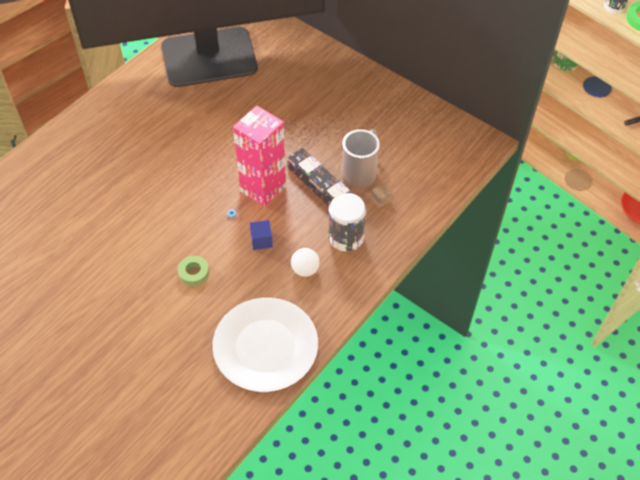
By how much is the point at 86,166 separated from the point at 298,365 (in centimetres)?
69.0

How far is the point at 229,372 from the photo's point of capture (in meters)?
1.651

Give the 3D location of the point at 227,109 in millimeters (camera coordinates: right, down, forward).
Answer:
(-217, -306, 2051)

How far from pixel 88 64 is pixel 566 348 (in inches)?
67.40

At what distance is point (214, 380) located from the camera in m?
1.657

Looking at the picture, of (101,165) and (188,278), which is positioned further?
(101,165)

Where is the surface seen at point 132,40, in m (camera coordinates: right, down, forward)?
(-0.439, -0.467, 2.044)

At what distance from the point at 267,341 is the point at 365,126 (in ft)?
1.967

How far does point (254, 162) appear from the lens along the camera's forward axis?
178.4 centimetres

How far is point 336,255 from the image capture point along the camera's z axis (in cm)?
182.0

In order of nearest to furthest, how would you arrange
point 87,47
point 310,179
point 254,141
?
point 254,141, point 310,179, point 87,47

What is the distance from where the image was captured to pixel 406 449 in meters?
2.554

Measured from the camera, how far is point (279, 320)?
67.93 inches

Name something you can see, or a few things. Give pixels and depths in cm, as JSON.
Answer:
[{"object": "can", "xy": [346, 222], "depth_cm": 173.7}, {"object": "block", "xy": [381, 195], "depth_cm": 187.1}]

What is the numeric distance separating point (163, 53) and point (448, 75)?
0.696 meters

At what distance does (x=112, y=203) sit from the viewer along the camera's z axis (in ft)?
6.210

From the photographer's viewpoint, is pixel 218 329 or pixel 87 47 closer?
pixel 218 329

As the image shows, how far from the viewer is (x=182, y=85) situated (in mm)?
2086
